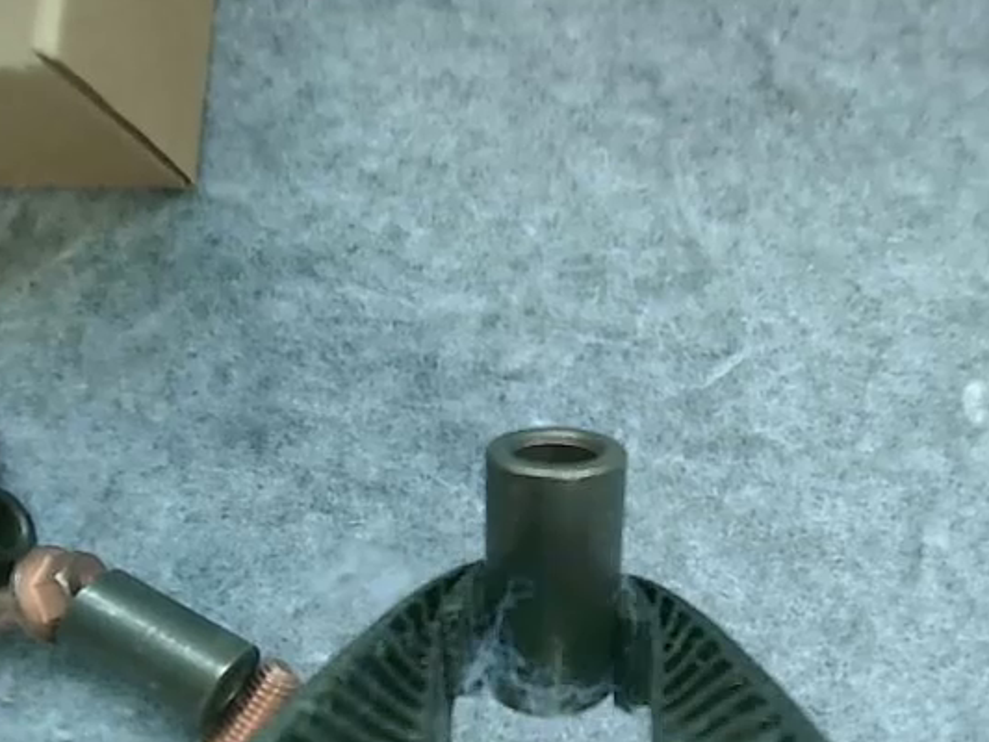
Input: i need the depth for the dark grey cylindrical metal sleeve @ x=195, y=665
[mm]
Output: Around 160 millimeters
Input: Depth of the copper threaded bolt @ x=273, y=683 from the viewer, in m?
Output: Around 0.169 meters
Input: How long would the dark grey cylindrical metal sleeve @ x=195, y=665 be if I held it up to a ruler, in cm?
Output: Around 3.6 centimeters
